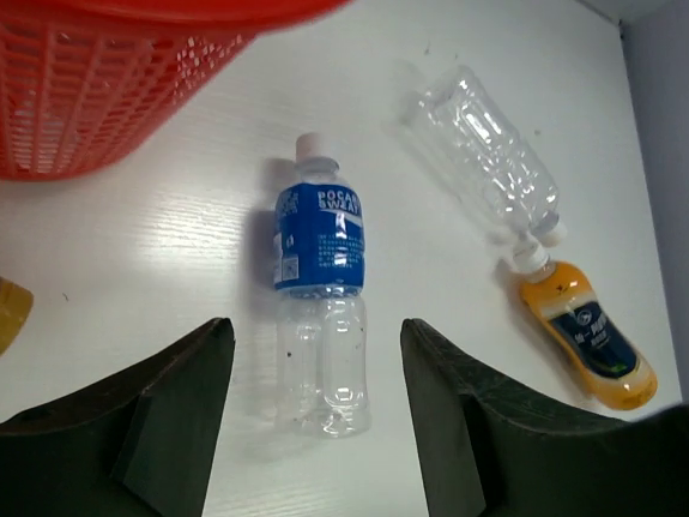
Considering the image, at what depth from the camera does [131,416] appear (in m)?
0.075

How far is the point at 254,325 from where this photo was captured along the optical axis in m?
0.326

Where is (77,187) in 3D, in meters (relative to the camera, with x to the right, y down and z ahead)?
(-0.162, -0.043, 0.279)

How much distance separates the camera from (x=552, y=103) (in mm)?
618

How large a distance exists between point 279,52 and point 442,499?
369 mm

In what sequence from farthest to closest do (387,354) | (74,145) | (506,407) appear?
(387,354) → (74,145) → (506,407)

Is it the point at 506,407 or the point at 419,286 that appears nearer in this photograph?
the point at 506,407

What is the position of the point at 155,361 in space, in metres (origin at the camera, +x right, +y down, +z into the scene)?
(-0.042, 0.023, 0.102)

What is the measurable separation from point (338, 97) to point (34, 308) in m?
0.284

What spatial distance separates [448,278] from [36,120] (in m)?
0.352

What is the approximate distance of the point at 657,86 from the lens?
0.791 m

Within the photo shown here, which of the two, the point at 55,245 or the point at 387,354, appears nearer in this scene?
the point at 55,245

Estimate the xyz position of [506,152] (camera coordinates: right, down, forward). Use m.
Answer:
(0.158, -0.103, 0.463)

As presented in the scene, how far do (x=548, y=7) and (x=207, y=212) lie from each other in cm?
59.7

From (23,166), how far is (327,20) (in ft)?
0.959

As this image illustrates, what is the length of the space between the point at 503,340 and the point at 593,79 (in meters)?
0.460

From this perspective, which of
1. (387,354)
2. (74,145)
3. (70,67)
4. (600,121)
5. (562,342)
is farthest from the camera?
(600,121)

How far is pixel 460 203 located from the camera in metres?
0.474

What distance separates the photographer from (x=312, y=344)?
1.031ft

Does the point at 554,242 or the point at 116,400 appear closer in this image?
the point at 116,400

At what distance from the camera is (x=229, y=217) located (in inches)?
13.04

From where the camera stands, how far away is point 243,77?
1.184 ft

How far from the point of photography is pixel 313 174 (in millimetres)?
329
